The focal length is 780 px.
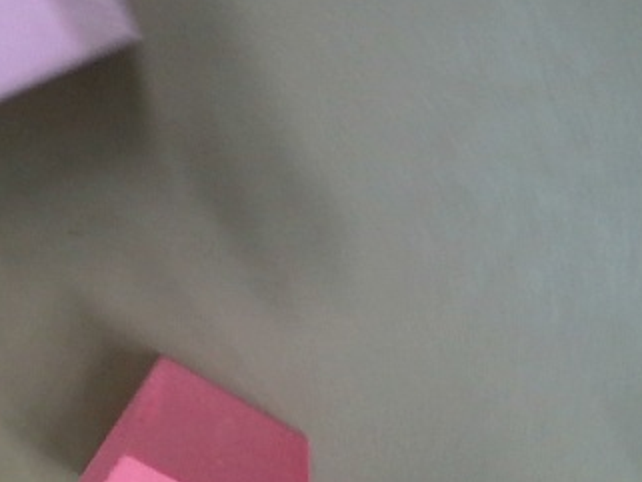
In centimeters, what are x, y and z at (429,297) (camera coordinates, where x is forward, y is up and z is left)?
(25.3, -1.8, -3.4)

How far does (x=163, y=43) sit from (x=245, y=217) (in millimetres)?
59

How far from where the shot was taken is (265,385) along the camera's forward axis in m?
0.261

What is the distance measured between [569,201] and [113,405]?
0.537ft

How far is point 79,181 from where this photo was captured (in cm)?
23.7

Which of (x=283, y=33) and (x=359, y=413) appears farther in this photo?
(x=359, y=413)

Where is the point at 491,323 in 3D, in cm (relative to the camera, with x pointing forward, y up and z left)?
(25.6, -2.6, -5.5)

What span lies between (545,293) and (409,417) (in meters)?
0.061

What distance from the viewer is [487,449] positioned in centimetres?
27.1

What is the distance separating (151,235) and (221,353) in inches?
1.82

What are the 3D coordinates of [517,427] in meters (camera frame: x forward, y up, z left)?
(0.269, -0.063, -0.066)

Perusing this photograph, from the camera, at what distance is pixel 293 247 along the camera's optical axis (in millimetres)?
246

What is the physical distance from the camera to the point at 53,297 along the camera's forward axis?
24.9 centimetres

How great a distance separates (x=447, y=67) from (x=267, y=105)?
5.4 centimetres

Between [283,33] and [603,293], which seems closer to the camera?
[283,33]

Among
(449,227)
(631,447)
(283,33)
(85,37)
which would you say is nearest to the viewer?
(85,37)

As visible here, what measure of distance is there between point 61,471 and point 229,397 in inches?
2.70

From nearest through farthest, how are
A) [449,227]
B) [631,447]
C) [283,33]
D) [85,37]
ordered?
[85,37], [283,33], [449,227], [631,447]

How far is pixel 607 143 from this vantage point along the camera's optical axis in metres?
0.239

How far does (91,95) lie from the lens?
229mm

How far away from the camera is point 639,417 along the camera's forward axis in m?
0.269

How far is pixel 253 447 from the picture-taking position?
23.8 cm

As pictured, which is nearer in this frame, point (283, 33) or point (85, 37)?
point (85, 37)
